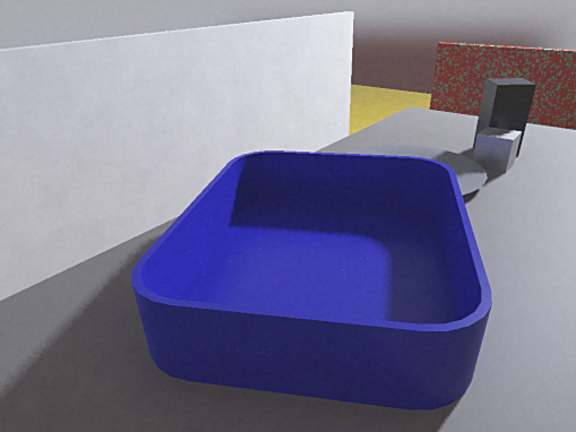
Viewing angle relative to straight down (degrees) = 63
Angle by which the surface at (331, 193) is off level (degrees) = 90
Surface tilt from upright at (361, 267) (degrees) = 90
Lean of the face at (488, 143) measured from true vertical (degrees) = 1
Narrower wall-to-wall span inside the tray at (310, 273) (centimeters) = 29
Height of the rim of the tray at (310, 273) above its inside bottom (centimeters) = 8
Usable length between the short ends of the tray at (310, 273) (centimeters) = 36
